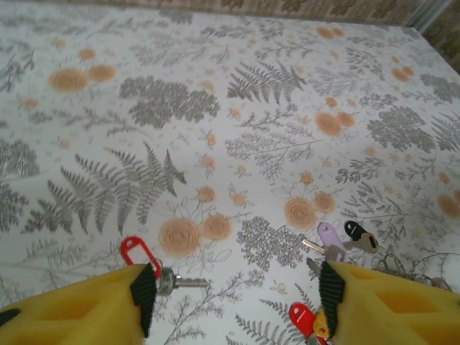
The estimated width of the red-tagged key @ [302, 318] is 2.1 cm.
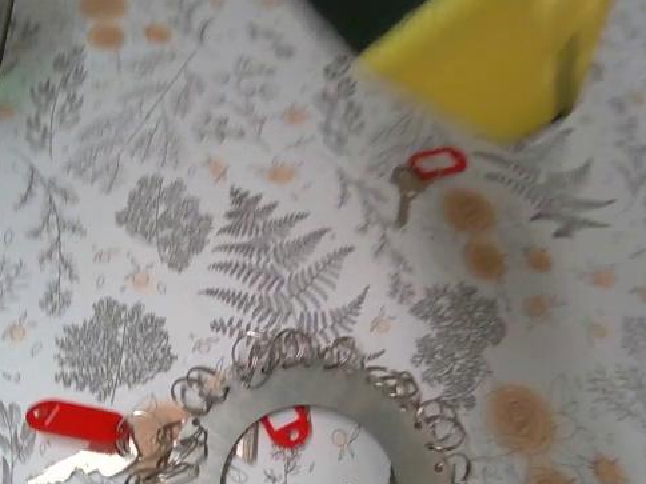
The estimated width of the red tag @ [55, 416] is 1.6 cm.
